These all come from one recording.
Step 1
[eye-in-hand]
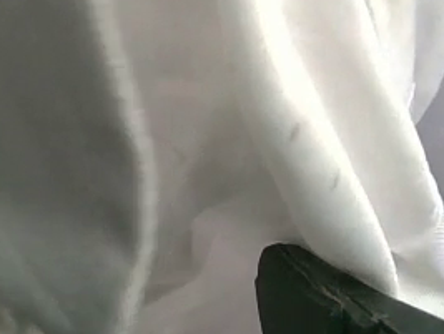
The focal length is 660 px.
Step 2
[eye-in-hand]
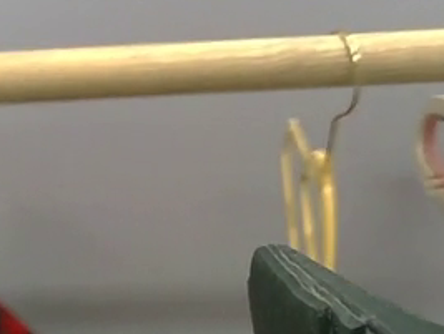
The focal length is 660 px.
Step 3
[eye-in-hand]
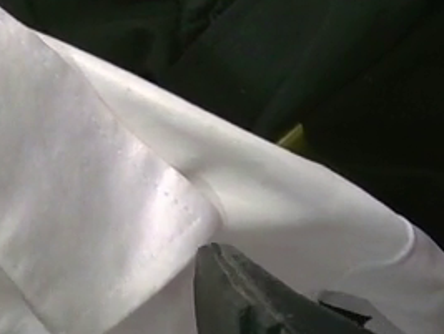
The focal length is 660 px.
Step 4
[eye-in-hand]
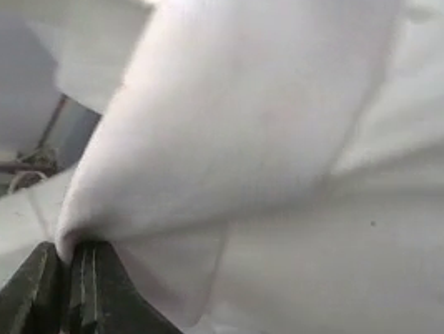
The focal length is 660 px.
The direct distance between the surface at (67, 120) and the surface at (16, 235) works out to 38.6 cm.
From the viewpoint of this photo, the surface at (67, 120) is 79.9 cm away.
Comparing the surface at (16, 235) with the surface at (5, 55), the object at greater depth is the surface at (5, 55).
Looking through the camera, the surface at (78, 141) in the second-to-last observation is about 15.3 cm away.
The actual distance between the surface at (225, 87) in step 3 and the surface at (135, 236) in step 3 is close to 9.7 cm.
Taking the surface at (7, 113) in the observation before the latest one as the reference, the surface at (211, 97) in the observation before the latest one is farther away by 9.9 cm.
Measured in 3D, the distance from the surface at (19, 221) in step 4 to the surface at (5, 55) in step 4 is 34.2 cm.
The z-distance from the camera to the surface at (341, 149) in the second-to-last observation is 25.9 cm.
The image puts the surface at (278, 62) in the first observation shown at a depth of 10.9 cm.
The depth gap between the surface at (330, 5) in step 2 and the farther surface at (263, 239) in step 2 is 13.2 cm.
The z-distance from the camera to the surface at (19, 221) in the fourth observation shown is 43.7 cm.
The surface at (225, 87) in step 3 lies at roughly 23.8 cm from the camera.
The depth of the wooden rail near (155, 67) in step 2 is 32.3 cm.
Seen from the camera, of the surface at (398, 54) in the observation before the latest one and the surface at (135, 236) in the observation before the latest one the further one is the surface at (398, 54) in the observation before the latest one.
